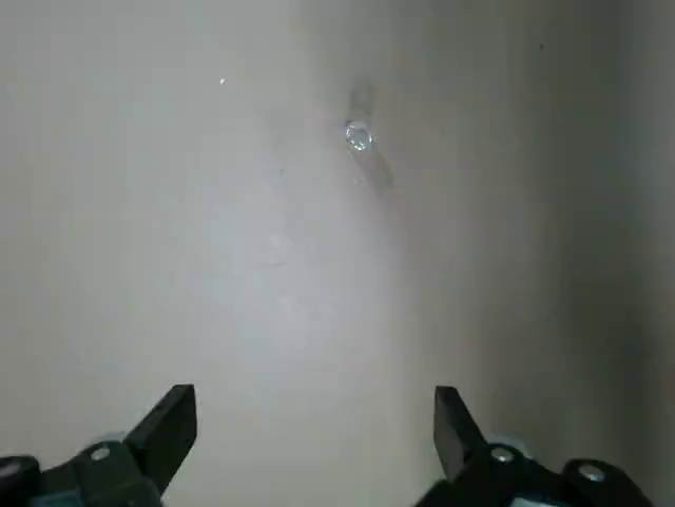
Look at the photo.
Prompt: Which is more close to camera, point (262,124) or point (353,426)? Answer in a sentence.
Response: Point (262,124) is nearer the lens.

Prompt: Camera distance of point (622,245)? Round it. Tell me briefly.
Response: Depth: 49cm.

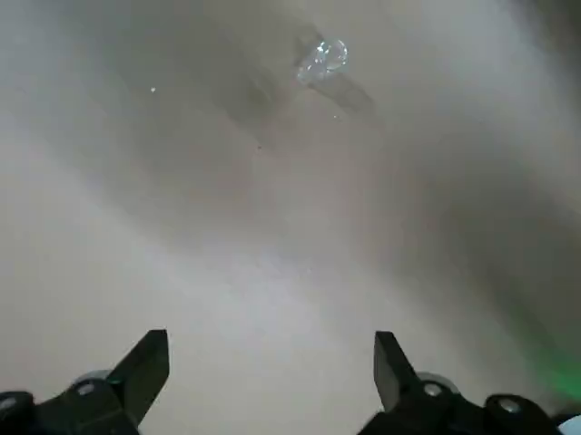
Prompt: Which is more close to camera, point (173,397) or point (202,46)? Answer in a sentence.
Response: Point (202,46) is nearer the lens.

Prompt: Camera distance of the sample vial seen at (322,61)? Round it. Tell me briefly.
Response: Depth: 35cm.

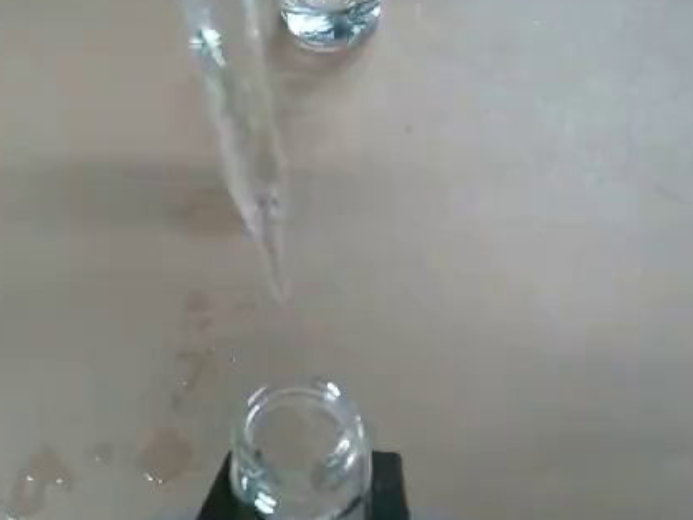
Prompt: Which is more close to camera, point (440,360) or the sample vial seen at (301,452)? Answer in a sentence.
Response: The sample vial seen at (301,452) is nearer the lens.

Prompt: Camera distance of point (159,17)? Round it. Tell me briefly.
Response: Depth: 38cm.

